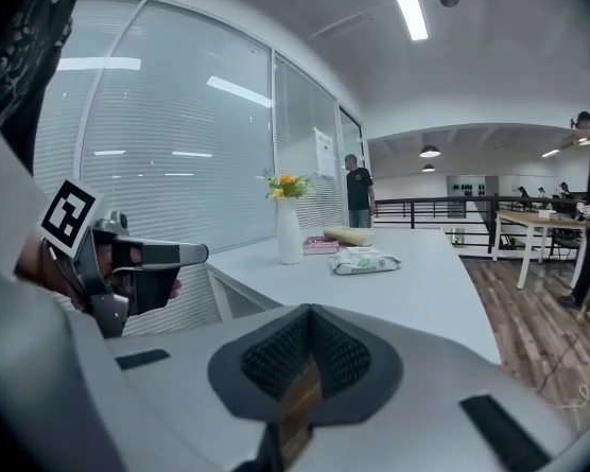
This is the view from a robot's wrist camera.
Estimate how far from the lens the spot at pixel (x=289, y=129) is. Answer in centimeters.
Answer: 115.9 cm
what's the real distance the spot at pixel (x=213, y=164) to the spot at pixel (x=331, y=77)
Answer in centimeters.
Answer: 211.0 cm
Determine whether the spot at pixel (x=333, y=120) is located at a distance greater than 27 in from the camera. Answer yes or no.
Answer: yes
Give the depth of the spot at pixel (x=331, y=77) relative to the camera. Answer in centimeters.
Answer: 156.8 cm
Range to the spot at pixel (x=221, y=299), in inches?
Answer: 31.9 in
